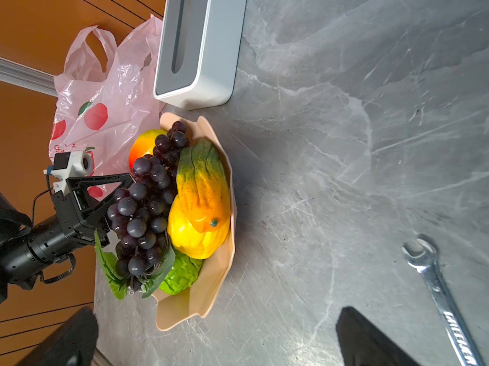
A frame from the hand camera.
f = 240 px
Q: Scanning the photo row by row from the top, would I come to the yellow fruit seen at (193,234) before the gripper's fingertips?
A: Yes.
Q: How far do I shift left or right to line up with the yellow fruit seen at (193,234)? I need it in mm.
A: Lining my fingers up with the yellow fruit seen at (193,234) takes a sideways move of 27 mm left.
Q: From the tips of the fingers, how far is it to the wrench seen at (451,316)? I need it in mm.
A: Straight-line range from the fingertips to the wrench seen at (451,316): 164 mm.
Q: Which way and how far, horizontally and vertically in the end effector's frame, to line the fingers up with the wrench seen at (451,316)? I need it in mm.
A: The alignment correction needed for the wrench seen at (451,316) in the gripper's own frame is 150 mm right and 53 mm down.
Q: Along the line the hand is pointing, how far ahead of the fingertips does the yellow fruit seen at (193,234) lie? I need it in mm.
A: To be level with the yellow fruit seen at (193,234), the gripper must still advance 116 mm.
